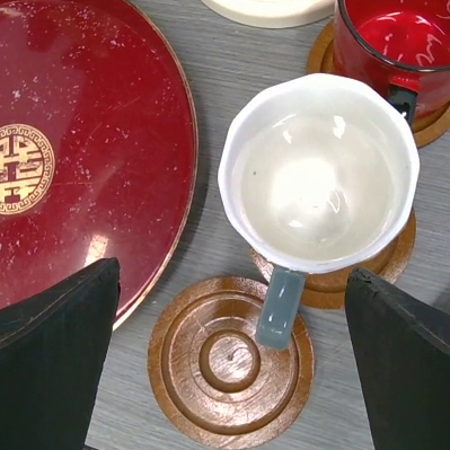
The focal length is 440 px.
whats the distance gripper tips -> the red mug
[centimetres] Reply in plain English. Estimated at 23.6 centimetres.
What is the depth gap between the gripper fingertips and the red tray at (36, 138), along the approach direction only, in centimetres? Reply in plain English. I'd say 18.0 centimetres.
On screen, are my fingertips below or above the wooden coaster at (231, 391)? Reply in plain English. The fingertips appear above the wooden coaster at (231, 391) in the photo.
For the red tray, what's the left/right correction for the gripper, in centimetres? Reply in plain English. My estimate is 15.1 centimetres left.
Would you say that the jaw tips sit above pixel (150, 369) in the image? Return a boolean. True.
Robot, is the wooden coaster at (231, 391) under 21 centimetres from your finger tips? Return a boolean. True
